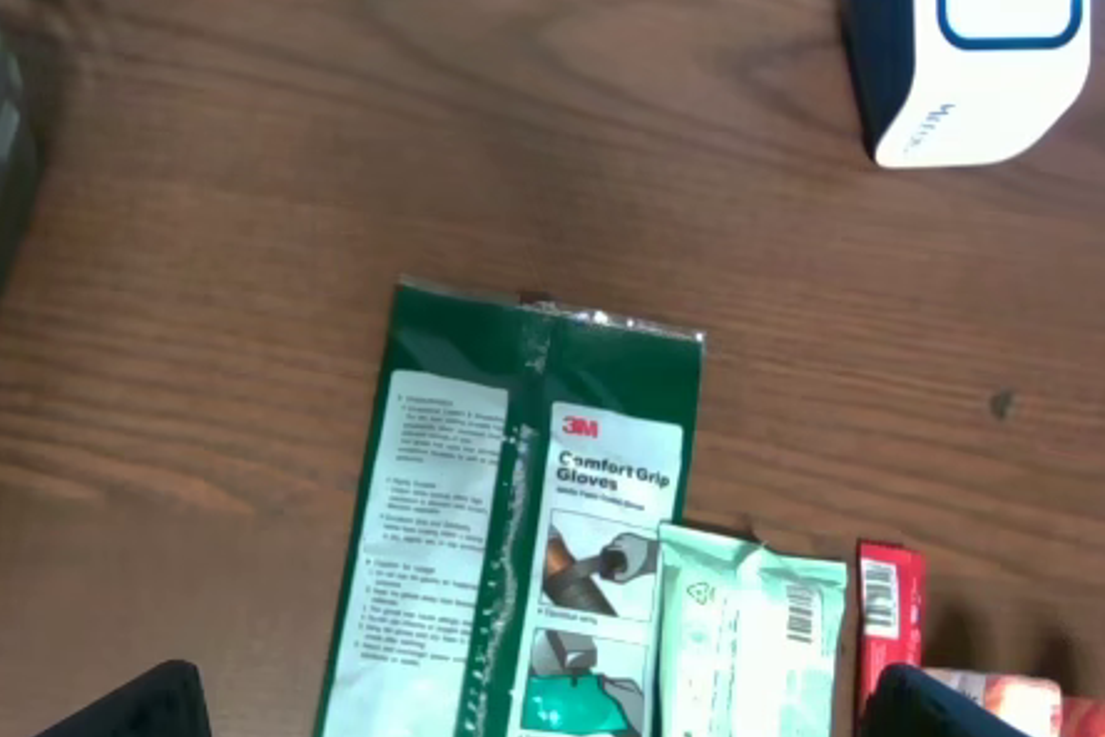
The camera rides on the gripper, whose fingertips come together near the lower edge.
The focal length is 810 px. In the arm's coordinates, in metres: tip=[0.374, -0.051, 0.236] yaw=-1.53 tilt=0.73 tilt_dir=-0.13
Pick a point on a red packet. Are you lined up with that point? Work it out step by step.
Red packet: at (889, 566)
Spot straight below the gripper: (437, 657)
Offset right in the picture ~ 0.198 m
Offset up in the picture ~ 0.039 m
Picture right, in the arm's axes = (cos(yaw), sin(yaw)) = (cos(-1.53), sin(-1.53)) = (0.041, -0.999)
Picture up, in the arm's axes = (-sin(yaw), cos(yaw)) = (0.999, 0.041)
Move = offset right * picture right + offset up * picture up = 0.198 * (0.041, -0.999) + 0.039 * (0.999, 0.041) = (0.047, -0.196) m
New position = tip + move = (0.374, -0.051) + (0.047, -0.196) = (0.421, -0.247) m
Distance to move = sqrt(0.047**2 + (-0.196)**2) = 0.202 m
Lined up (within 0.02 m)? 0.202 >= 0.02, so no
